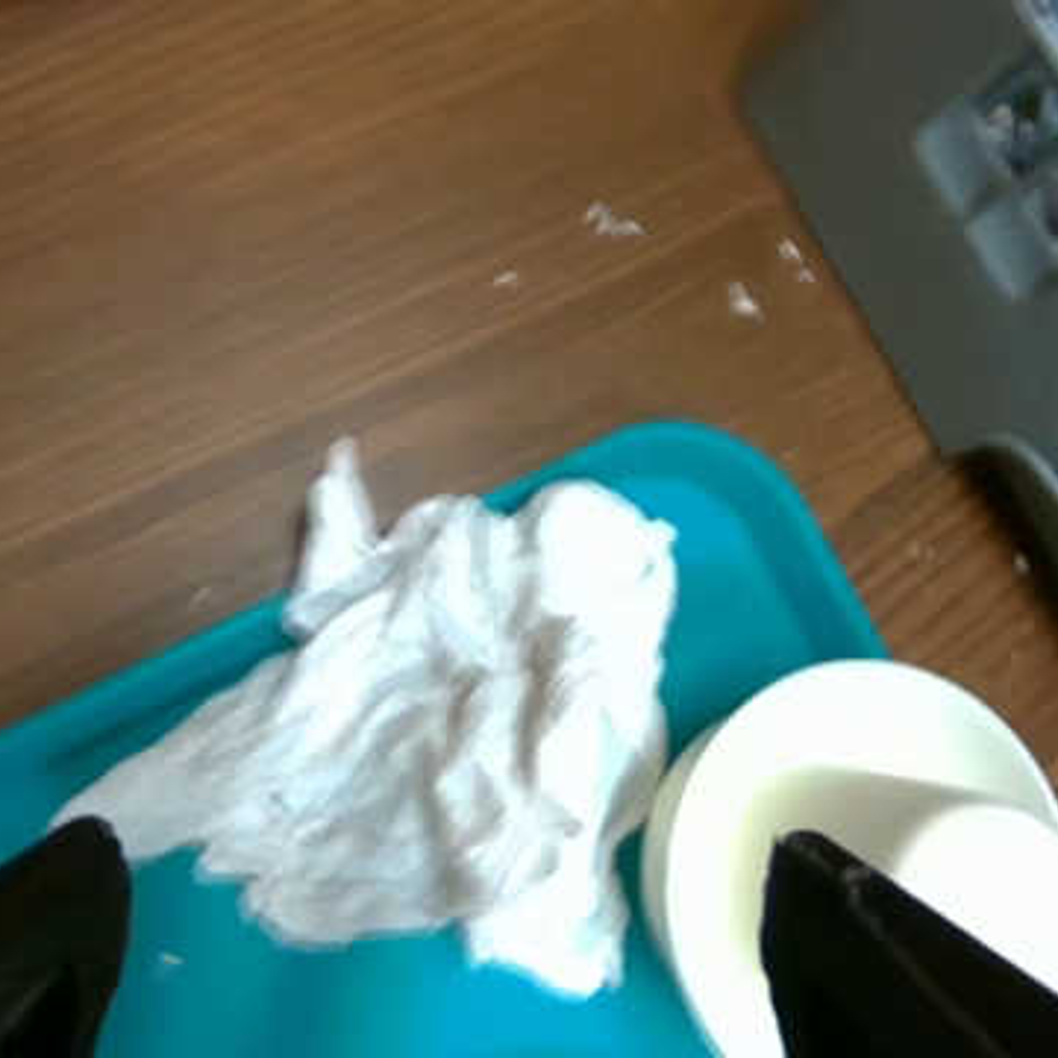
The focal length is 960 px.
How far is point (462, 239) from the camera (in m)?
0.321
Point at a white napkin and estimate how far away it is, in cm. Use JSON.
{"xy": [409, 780], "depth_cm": 25.8}
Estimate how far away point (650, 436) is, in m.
0.299
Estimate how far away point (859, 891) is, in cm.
7.7
